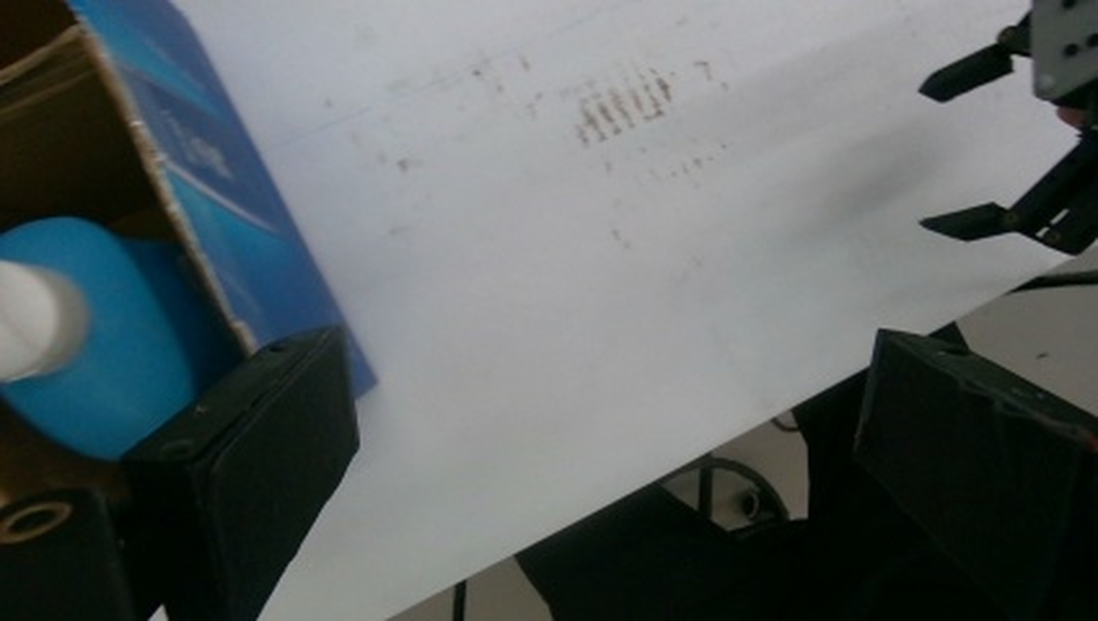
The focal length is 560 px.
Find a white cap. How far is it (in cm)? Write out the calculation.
Location: (42, 306)
Endpoints: (44, 270), (44, 373)
Span in pixels = 373 - 270 = 103 px
Actual span ≈ 2.9 cm
Distance from the camera = focal length · actual span / span in pixels = 560 · 2.9 / 103 = 15.8 cm
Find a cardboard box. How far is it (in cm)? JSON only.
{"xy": [89, 141], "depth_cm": 23.2}
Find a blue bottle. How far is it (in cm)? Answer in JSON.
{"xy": [115, 342], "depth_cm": 17.3}
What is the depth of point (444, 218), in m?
0.358
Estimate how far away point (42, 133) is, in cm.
21.1
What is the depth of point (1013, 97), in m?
0.417
